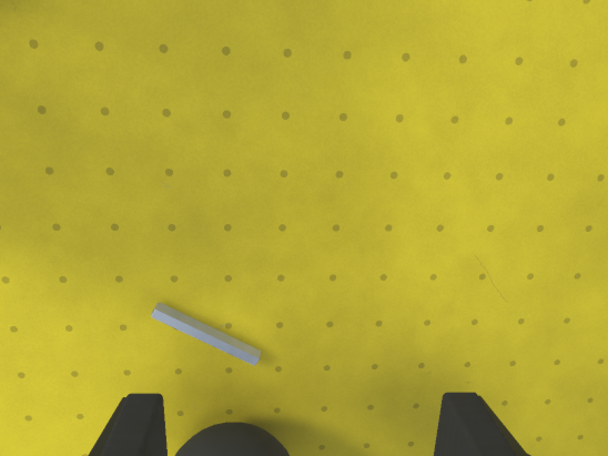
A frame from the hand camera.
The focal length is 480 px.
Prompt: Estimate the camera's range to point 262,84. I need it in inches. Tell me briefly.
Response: From the viewpoint of this photo, point 262,84 is 6.8 in away.

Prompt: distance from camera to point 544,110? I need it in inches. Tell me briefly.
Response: Relative to the camera, point 544,110 sits at a depth of 7.5 in.

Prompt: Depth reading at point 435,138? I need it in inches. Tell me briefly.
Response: Point 435,138 sits 7.4 in from the camera.

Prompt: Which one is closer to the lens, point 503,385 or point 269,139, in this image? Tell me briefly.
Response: Between point 503,385 and point 269,139, the one more in the foreground is point 269,139.

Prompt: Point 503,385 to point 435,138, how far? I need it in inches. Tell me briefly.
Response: Point 503,385 and point 435,138 are 4.8 in apart.

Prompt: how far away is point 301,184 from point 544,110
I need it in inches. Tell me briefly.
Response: The real-world distance between point 544,110 and point 301,184 is approximately 3.9 in.

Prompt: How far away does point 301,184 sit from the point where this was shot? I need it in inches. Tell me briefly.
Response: The depth of point 301,184 is 7.3 in.

